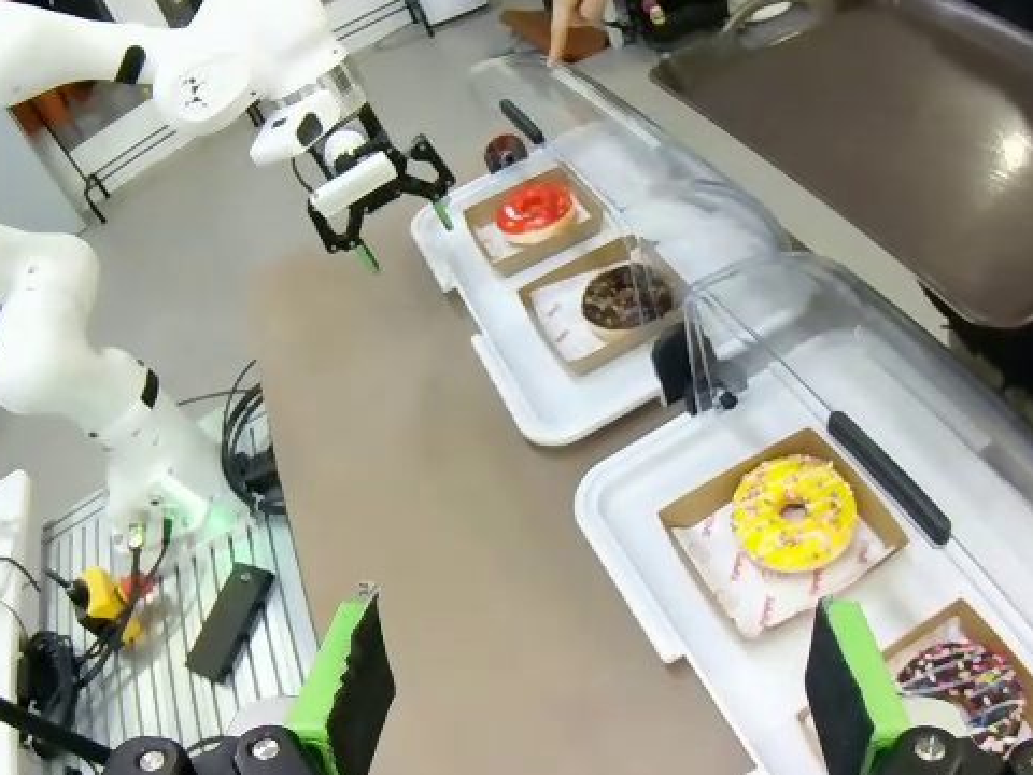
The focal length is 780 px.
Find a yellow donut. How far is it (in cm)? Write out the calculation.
Location: (803, 485)
Edge pixels: (732, 513), (855, 513)
Span in pixels = 855 − 732 = 123 px
Physical span ≈ 9.2 cm
Distance = focal length × physical span ÷ span in pixels = 780 × 9.2 ÷ 123 = 58.3 cm
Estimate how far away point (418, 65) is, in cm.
354.8
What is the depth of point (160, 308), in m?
2.765
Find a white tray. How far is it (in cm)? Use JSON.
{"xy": [752, 679], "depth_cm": 51.1}
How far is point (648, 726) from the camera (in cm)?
52.0
